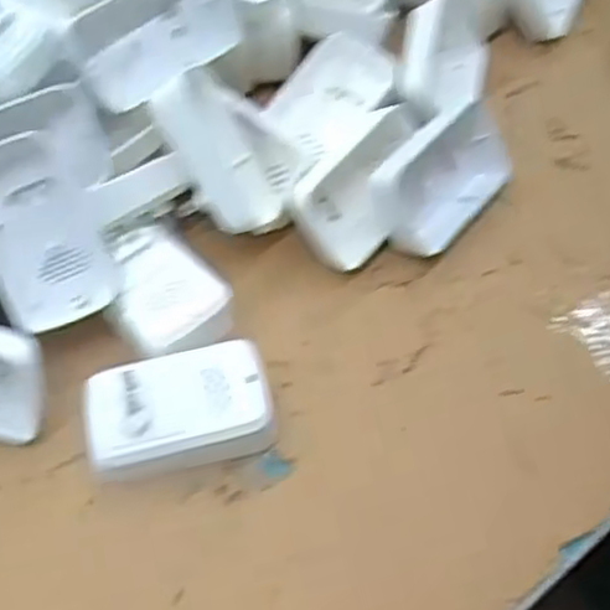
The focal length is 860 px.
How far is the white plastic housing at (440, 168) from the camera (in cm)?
51.2
